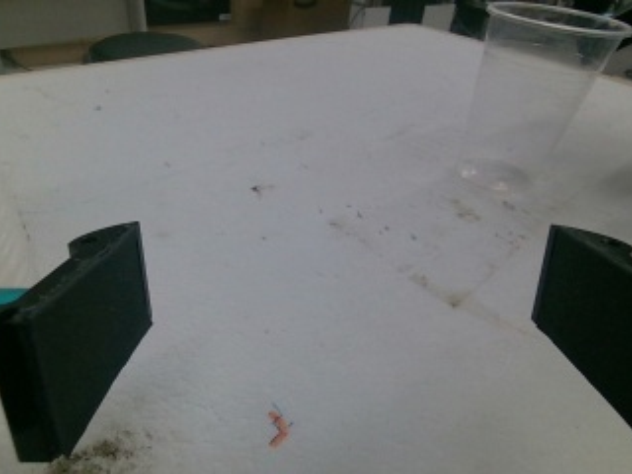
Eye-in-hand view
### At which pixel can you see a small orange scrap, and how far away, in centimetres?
[279, 427], 12.9 centimetres

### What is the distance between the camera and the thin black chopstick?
I don't see the thin black chopstick anywhere in the frame.

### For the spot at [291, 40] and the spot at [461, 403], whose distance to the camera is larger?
It's the spot at [291, 40].

